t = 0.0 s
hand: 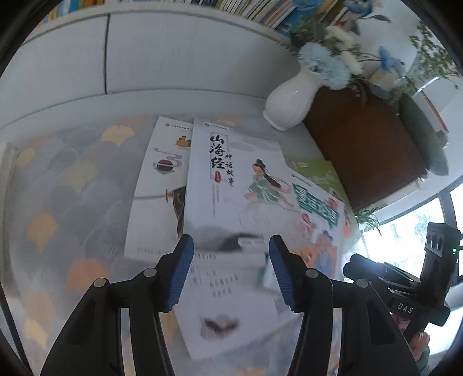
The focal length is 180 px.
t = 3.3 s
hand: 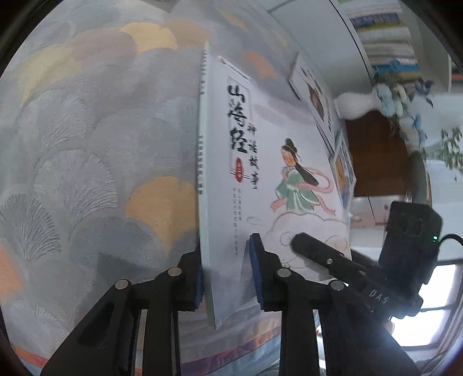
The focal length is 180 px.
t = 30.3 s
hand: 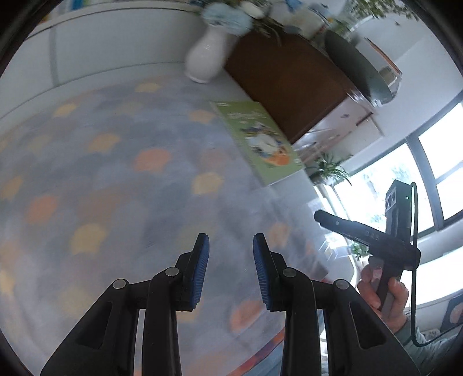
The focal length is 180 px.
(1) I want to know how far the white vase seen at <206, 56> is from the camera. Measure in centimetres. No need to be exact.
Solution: Its depth is about 32 centimeters.
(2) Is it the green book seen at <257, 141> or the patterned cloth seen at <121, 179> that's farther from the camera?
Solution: The green book sits farther back.
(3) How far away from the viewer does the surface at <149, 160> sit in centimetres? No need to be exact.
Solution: The depth is 24 centimeters.
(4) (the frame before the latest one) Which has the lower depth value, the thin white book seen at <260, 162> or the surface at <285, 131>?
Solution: The thin white book seen at <260, 162> is closest.
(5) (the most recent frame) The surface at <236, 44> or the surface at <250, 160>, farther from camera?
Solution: The more distant is the surface at <236, 44>.
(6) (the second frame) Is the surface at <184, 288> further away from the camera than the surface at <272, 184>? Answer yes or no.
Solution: No
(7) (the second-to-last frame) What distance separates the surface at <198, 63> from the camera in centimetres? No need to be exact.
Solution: I'd say 13 centimeters.
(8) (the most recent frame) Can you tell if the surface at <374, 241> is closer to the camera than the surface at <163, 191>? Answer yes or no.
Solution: Yes
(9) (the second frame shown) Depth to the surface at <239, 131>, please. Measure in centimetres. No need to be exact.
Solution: The camera is 15 centimeters from the surface at <239, 131>.
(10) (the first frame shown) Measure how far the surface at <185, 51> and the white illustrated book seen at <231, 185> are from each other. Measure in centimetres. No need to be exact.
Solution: It comes to 26 centimeters.
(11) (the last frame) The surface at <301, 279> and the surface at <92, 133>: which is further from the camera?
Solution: The surface at <92, 133> sits farther back.
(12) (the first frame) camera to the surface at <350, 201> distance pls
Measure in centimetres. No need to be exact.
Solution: About 37 centimeters.
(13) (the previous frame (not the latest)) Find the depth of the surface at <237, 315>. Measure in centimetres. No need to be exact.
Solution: Close to 14 centimeters.
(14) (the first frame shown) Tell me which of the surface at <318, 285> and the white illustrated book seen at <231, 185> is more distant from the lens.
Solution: The white illustrated book seen at <231, 185> is further.
